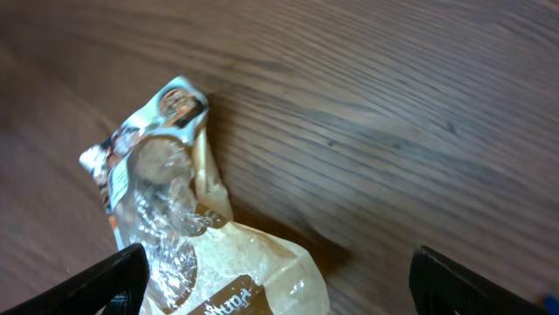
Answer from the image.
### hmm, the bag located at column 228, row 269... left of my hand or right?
I'm going with left.

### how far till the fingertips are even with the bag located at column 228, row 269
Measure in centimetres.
The bag located at column 228, row 269: 6.5 cm.

